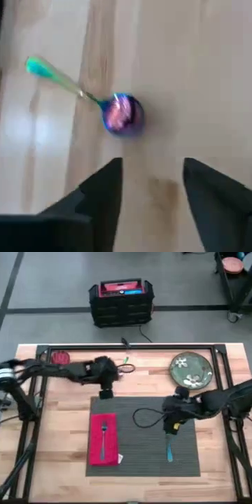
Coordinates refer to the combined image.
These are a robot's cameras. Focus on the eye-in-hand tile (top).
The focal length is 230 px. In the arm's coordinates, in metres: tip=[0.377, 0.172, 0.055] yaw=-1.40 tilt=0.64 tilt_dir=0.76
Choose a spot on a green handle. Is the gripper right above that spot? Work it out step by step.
Green handle: at (62, 80)
Going straight down, the gripper lands at: (176, 167)
Gap right in the picture ~ -0.096 m
Gap up in the picture ~ 0.075 m
Picture right, in the arm's axes = (cos(yaw), sin(yaw)) = (cos(-1.40), sin(-1.40)) = (0.170, -0.985)
Picture up, in the arm's axes = (-sin(yaw), cos(yaw)) = (0.985, 0.170)
Move = gap right * picture right + gap up * picture up = -0.096 * (0.170, -0.985) + 0.075 * (0.985, 0.170) = (0.058, 0.107) m
Goal = tip + move = (0.377, 0.172) + (0.058, 0.107) = (0.435, 0.279) m
Distance to move = sqrt(0.058**2 + 0.107**2) = 0.122 m
Lined up (within 0.02 m)? 0.122 >= 0.02, so no
